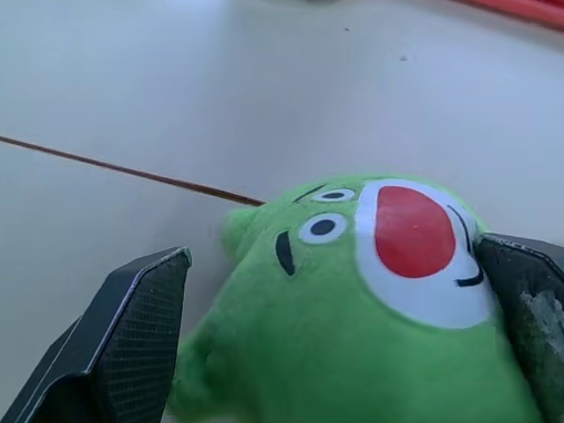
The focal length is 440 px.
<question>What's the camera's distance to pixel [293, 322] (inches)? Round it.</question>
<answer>3 in</answer>
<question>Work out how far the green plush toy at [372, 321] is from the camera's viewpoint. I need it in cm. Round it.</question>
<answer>8 cm</answer>
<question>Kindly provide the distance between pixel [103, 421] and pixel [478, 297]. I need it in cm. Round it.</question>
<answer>7 cm</answer>
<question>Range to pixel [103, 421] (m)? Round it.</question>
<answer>0.06 m</answer>
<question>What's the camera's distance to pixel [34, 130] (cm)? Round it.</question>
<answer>16 cm</answer>
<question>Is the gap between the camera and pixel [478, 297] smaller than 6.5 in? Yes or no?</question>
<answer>Yes</answer>
